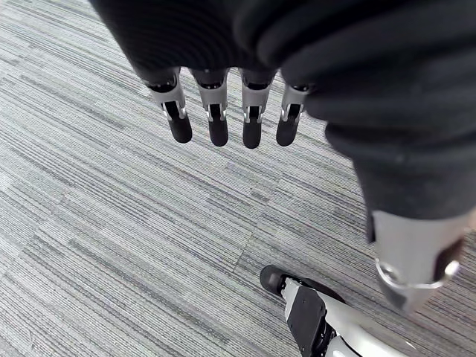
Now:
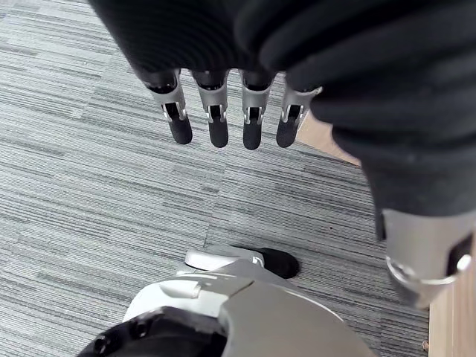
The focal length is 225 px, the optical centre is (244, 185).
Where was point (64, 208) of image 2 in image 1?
[111, 181]
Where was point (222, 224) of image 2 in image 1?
[266, 239]
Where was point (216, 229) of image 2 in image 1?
[258, 242]
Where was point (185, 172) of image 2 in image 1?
[237, 172]
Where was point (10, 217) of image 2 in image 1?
[59, 177]
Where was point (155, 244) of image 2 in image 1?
[190, 240]
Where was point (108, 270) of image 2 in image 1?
[137, 255]
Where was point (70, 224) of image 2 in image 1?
[113, 198]
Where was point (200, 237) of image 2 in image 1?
[238, 246]
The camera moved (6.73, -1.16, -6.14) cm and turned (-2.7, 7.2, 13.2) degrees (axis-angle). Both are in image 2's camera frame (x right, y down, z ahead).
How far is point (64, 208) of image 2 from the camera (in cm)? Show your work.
In image 1: (111, 181)
Lens distortion: small
Corrected for the turn = (111, 181) rotated by (2.7, -7.2, -13.2) degrees = (72, 206)
Shift in x = 72 - 64 = 8 px, too small to triangulate
Estimated depth: about 60.3 cm
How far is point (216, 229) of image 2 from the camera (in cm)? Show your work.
In image 1: (258, 242)
Lens distortion: small
Corrected for the turn = (258, 242) rotated by (2.7, -7.2, -13.2) degrees = (241, 229)
Shift in x = 241 - 216 = 25 px
Pixels from centre = 241 - 244 = -3 px
Depth = (focal length * move right - pixels from centre * move ahead) / shift = (225 * 6.73 - (-3) * (-6.14)) / 25 = (1514.25 - 18.42) / 25 = 1495.83 / 25 = 59.8 cm
